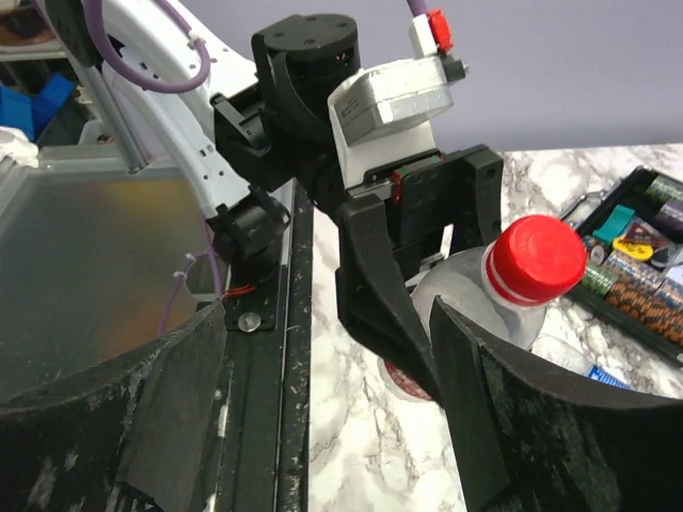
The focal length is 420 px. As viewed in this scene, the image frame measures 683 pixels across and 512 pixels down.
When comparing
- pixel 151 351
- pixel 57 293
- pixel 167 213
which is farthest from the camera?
pixel 167 213

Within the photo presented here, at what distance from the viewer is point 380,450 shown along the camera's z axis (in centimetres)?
45.9

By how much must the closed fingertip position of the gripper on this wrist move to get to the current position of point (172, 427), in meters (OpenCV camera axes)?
(-0.036, 0.022, -0.047)

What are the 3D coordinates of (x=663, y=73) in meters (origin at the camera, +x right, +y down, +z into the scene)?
(0.536, -0.311, 0.697)

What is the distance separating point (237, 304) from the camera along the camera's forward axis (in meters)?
0.58

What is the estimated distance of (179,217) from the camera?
2.279 feet

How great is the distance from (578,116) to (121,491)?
2.882 feet

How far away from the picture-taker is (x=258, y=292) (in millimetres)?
589

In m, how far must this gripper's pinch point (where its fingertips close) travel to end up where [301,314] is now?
0.43

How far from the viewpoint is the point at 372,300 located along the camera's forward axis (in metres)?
0.23

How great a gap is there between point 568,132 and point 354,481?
713 millimetres

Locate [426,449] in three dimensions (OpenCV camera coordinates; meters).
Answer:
(0.090, 0.210, 0.458)

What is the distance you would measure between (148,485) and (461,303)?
14.0 cm

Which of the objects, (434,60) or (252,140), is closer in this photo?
(434,60)

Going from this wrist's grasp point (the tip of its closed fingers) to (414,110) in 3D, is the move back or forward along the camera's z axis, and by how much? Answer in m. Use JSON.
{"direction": "forward", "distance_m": 0.029}

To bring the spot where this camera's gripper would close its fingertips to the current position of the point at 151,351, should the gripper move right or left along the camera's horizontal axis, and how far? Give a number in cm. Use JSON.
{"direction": "left", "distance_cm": 4.1}

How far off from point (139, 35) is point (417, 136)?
0.28m

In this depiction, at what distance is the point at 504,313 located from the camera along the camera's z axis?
17.3 centimetres

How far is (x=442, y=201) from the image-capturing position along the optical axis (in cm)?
24.6

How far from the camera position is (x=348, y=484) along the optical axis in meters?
0.44

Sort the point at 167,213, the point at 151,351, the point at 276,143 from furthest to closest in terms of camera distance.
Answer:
the point at 167,213, the point at 276,143, the point at 151,351

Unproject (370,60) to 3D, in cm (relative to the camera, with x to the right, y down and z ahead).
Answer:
(4.2, -31.4, 66.2)

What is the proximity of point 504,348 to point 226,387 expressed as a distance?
467 mm

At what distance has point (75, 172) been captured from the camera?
2.572 ft

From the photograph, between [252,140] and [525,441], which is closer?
[525,441]

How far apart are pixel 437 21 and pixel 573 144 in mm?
737
